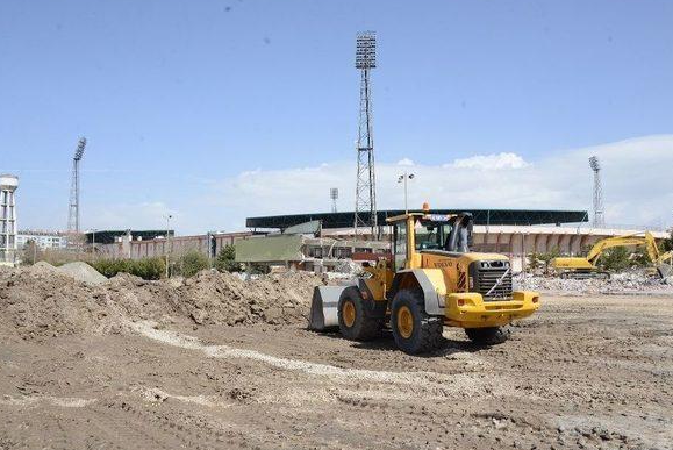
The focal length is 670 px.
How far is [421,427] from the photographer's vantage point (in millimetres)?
6973

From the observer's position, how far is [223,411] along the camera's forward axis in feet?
25.6

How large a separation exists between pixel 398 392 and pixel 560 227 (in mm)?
71293

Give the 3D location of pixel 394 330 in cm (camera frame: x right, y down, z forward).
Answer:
(111, 202, 1271)

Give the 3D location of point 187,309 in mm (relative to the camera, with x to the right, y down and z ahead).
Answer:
(-3967, 2266, 17882)

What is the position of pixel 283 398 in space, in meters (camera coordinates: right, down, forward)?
(-0.68, 2.20, 8.46)

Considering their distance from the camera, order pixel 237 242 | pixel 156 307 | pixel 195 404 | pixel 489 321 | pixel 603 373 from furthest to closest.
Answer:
1. pixel 237 242
2. pixel 156 307
3. pixel 489 321
4. pixel 603 373
5. pixel 195 404

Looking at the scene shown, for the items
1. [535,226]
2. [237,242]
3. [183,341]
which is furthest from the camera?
[535,226]

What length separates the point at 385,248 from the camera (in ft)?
48.2

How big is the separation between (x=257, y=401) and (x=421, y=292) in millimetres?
4750

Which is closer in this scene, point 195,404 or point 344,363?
point 195,404

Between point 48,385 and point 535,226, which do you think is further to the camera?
point 535,226

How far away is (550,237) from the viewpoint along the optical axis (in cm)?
7134

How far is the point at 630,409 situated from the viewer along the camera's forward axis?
768cm

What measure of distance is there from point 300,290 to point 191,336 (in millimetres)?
5496

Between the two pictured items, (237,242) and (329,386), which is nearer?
(329,386)

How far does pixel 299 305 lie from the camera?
19.4 meters

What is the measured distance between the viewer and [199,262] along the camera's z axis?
53.7 metres

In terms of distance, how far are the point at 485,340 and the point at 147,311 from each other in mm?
8835

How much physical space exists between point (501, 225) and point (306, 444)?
7195cm

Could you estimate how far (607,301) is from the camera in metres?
25.9

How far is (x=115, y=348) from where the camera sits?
42.8 ft

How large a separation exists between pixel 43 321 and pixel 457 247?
360 inches
